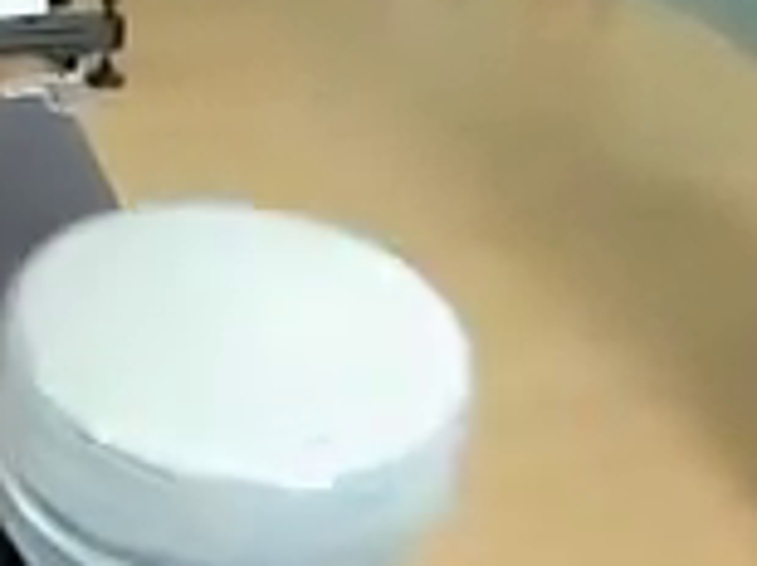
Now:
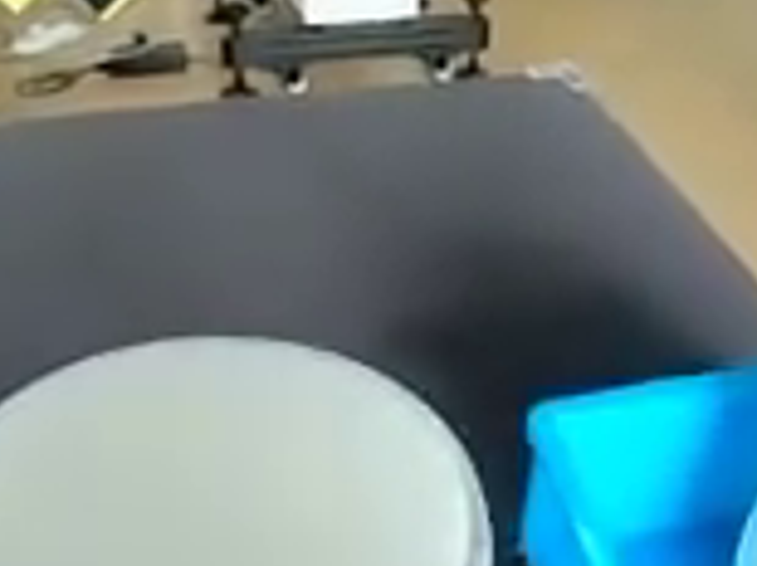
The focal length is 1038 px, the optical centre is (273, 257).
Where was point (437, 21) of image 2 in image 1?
[68, 19]
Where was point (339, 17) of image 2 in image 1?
out of view
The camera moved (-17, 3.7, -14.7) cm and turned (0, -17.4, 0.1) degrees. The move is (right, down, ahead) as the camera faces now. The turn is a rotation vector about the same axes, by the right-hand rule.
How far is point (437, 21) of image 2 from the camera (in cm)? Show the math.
Same point in image 1: (68, 19)
Lens distortion: too large to triangulate
Estimated depth: about 252.5 cm
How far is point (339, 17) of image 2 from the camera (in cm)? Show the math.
Same point in image 1: out of view, so can't triangulate
Estimated depth: about 251.9 cm
